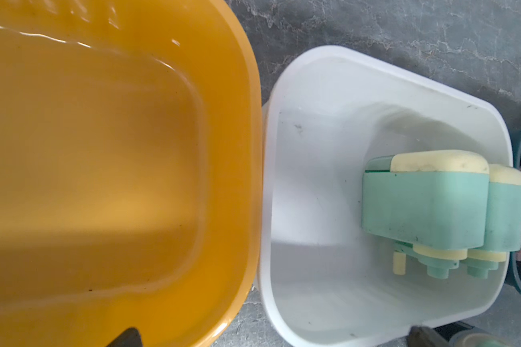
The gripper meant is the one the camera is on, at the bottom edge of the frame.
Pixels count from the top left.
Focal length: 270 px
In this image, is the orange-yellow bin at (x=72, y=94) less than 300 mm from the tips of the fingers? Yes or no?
Yes.
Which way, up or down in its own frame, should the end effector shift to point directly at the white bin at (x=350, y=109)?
Up.
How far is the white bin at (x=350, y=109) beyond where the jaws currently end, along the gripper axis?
Around 164 mm.
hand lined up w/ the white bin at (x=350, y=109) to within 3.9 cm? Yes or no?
No.
